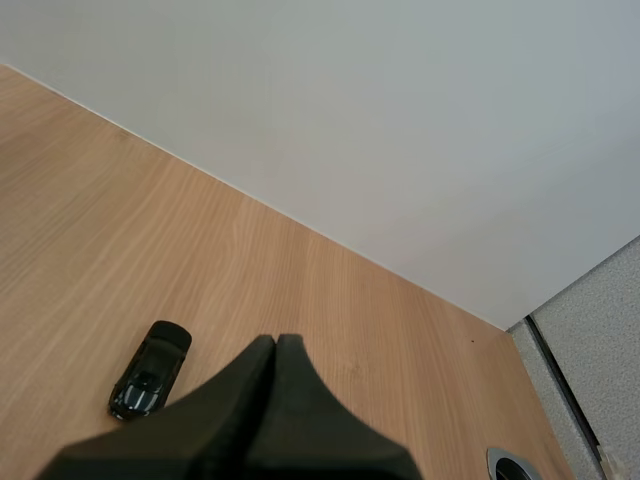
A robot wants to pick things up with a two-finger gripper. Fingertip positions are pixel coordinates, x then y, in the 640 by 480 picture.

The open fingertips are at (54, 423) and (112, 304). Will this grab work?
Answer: No

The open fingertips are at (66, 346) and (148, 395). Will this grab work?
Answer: No

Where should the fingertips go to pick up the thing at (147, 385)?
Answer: [[110, 355], [189, 390]]

